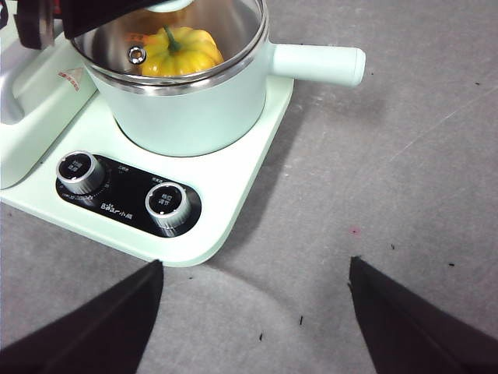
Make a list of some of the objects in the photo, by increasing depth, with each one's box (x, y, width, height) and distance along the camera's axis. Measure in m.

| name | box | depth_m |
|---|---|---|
| mint green pot | [73, 0, 293, 157] | 0.280 |
| yellow pumpkin | [140, 26, 83, 50] | 0.316 |

